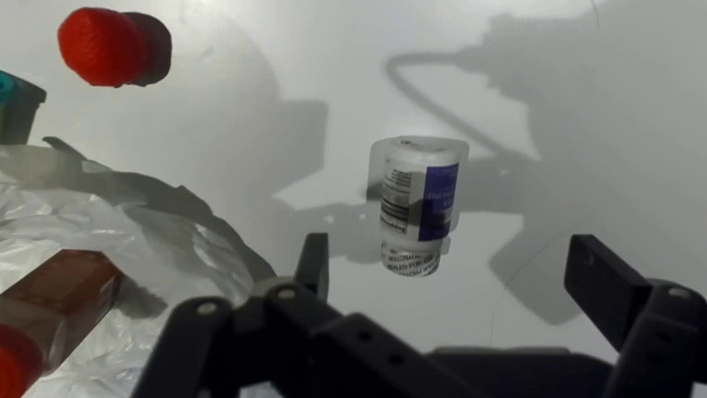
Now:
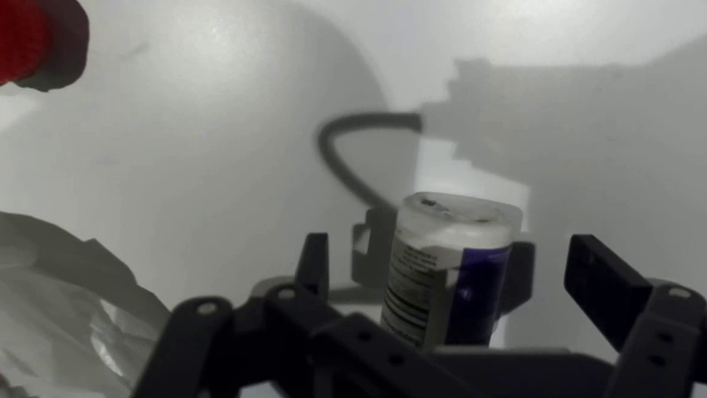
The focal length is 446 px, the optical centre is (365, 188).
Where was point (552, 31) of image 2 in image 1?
[481, 20]
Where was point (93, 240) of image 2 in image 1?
[181, 186]
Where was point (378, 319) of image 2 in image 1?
[380, 225]
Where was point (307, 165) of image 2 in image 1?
[325, 123]
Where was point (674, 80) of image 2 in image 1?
[564, 46]
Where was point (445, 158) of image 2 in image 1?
[417, 111]
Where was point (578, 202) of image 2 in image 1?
[508, 134]
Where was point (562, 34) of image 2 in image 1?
[488, 21]
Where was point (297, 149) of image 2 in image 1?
[317, 112]
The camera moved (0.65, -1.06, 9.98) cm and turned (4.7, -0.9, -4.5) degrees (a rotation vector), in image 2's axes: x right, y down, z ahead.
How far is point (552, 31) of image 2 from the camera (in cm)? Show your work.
Match in image 1: (481, 20)
Lens distortion: small
With the camera's turn undone = (481, 20) rotated by (-4.7, 0.9, 4.5) degrees = (497, 70)
Parallax in x = 497 − 552 = -55 px
Pixels from centre = 497 − 365 = 132 px
Depth = (focal length × move right − pixels from centre × move ahead) ÷ parallax = (446 × 0.65 − 132 × 9.98) ÷ (-55) = (289.9 − 1317.36) ÷ (-55) = -1027.46 ÷ (-55) = 18.7 cm
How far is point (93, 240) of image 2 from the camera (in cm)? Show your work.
Match in image 1: (181, 186)
Lens distortion: small
With the camera's turn undone = (181, 186) rotated by (-4.7, 0.9, 4.5) degrees = (188, 208)
Parallax in x = 188 − 93 = 95 px
Pixels from centre = 188 − 365 = -177 px
Depth = (focal length × move right − pixels from centre × move ahead) ÷ parallax = (446 × 0.65 − (-177) × 9.98) ÷ 95 = (289.9 − (-1766.46)) ÷ 95 = 2056.36 ÷ 95 = 21.6 cm
